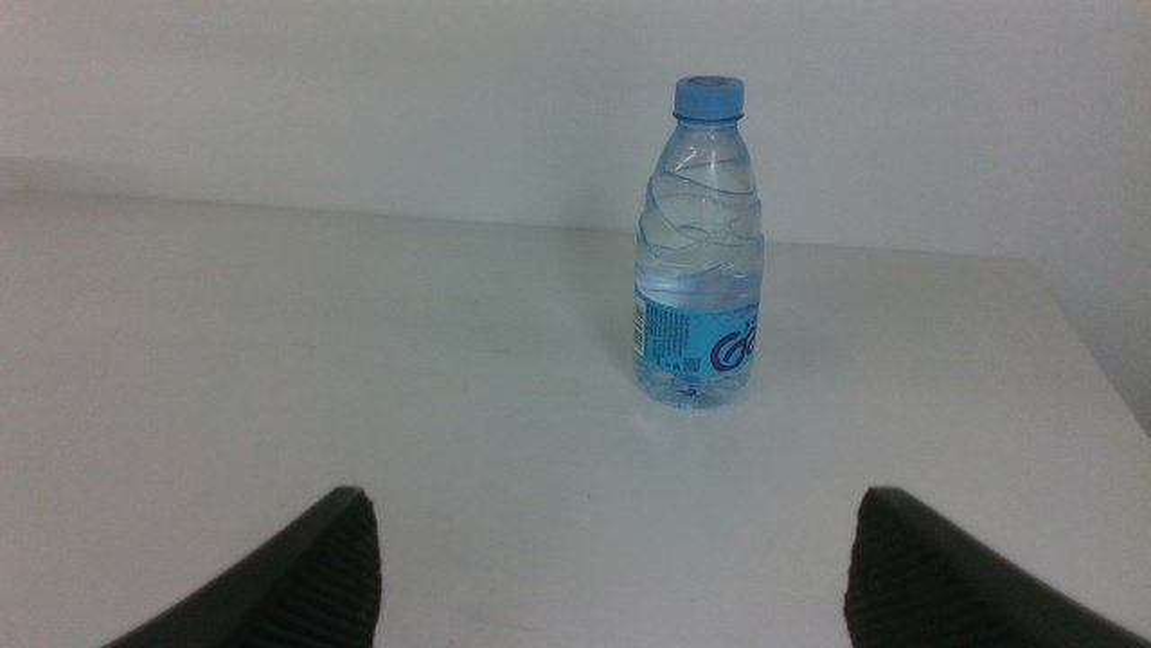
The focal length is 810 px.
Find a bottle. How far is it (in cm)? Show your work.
Location: (696, 240)
Edge pixels: (690, 405), (710, 76)
Apparent size = sqrt((710 - 690)^2 + (405 - 76)^2) = 330 px
True size: about 16.5 cm
Depth = focal length * true size / apparent size = 810 * 16.5 / 330 = 40.5 cm
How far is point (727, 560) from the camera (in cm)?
33.9
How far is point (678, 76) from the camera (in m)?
0.582
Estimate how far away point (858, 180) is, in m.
0.596
